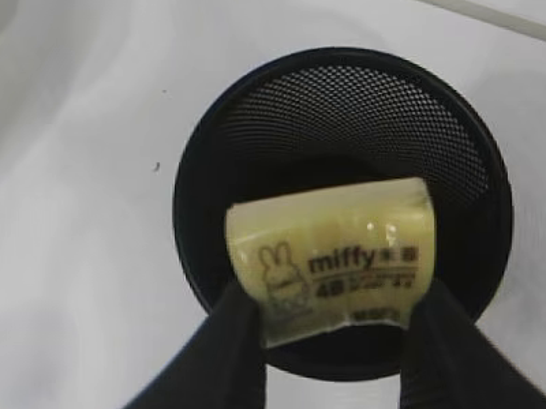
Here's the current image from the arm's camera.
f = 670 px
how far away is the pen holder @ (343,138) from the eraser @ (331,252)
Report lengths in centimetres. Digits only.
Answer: 13.5
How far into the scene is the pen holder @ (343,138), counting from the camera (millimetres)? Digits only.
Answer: 235
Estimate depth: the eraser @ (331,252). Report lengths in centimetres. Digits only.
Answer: 10.5
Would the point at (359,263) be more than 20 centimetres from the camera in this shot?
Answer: No.
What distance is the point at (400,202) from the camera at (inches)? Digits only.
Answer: 4.1
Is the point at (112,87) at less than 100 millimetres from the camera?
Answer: No.
